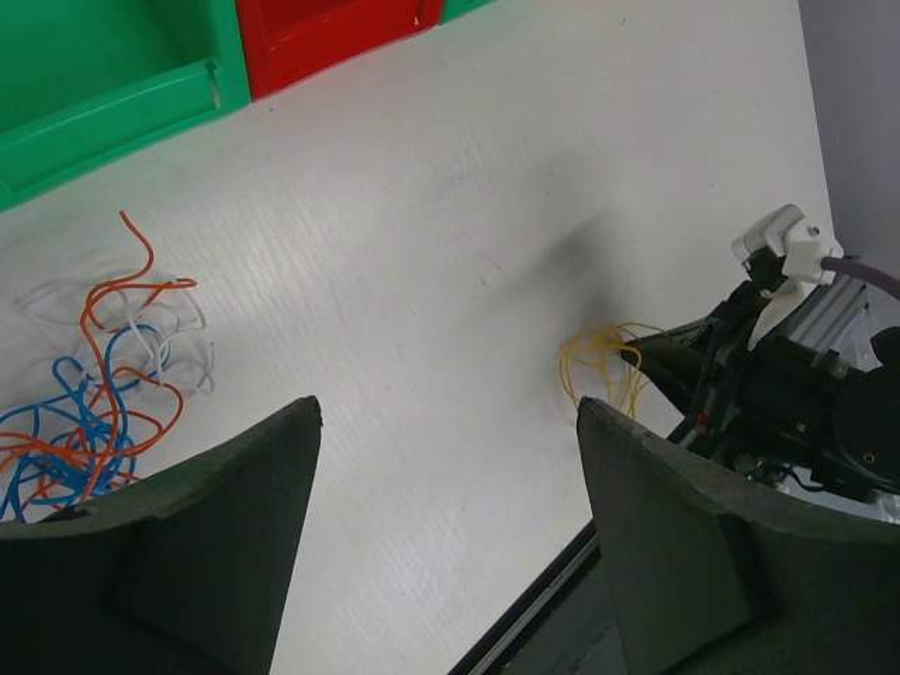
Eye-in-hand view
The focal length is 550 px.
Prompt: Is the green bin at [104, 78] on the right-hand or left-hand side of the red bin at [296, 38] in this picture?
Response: left

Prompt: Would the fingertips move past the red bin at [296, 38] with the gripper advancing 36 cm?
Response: yes

